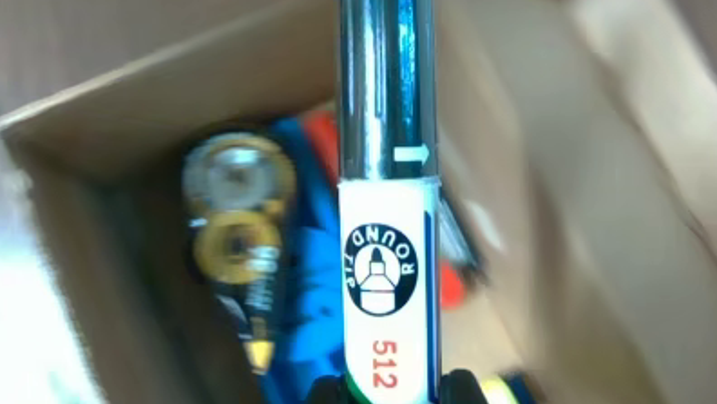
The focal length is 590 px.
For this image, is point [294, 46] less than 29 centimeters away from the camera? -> Yes
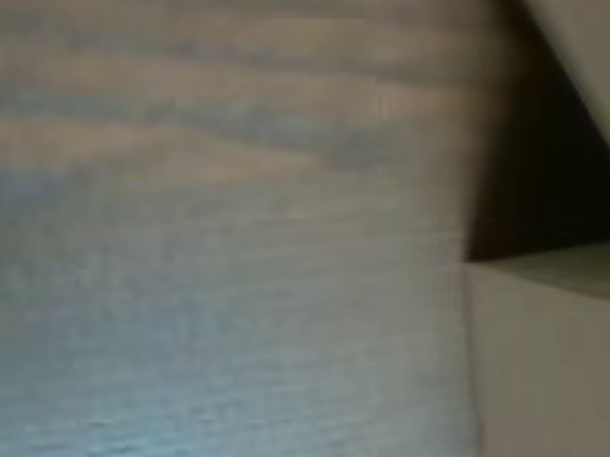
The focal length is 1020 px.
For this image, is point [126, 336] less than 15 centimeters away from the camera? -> No
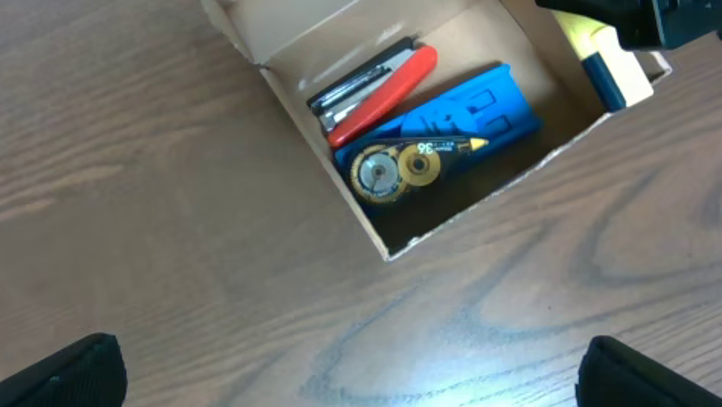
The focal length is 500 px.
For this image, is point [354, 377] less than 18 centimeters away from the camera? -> No
